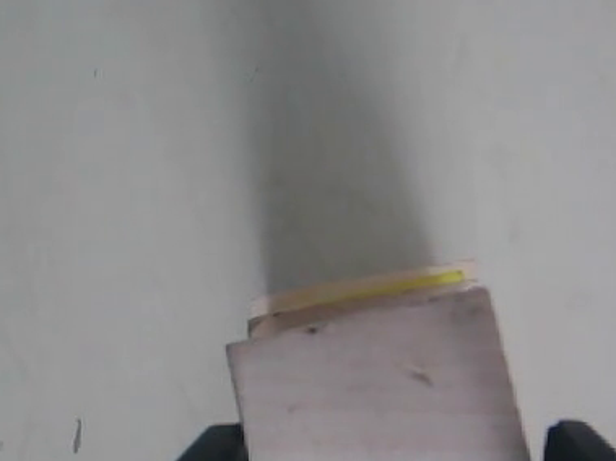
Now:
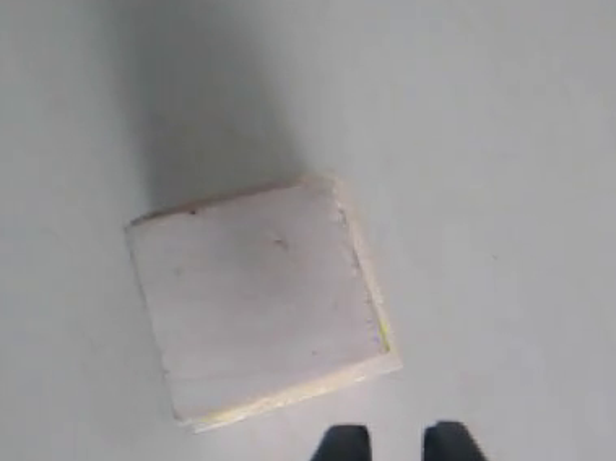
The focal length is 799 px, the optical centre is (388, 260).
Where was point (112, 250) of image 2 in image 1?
[221, 312]
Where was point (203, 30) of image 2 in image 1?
[336, 89]
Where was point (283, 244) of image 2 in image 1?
[424, 379]
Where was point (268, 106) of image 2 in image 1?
[395, 172]
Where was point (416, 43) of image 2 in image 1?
[559, 115]
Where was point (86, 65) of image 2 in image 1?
[216, 119]
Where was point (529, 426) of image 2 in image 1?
out of view
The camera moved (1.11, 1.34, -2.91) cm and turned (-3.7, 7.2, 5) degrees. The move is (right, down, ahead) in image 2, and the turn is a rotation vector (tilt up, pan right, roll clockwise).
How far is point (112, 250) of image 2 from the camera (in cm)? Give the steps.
Same point in image 1: (221, 312)
Lens distortion: small
Without the rotation = (221, 312) rotated by (3.7, -7.2, -5) degrees = (117, 281)
Shift in y = 281 - 250 = 31 px
Pixels from centre = 281 - 260 = 21 px
Depth = (focal length · move down - pixels from centre · move ahead) / shift = (799 · 1.34 - 21 · (-2.91)) / 31 = (1070.66 - (-61.11)) / 31 = 1131.77 / 31 = 36.5 cm
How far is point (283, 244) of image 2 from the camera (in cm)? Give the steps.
Same point in image 1: (424, 379)
Lens distortion: small
Without the rotation = (424, 379) rotated by (3.7, -7.2, -5) degrees = (332, 328)
Shift in y = 328 - 244 = 84 px
Pixels from centre = 328 - 260 = 68 px
Depth = (focal length · move down - pixels from centre · move ahead) / shift = (799 · 1.34 - 68 · (-2.91)) / 84 = (1070.66 - (-197.88)) / 84 = 1268.54 / 84 = 15.1 cm
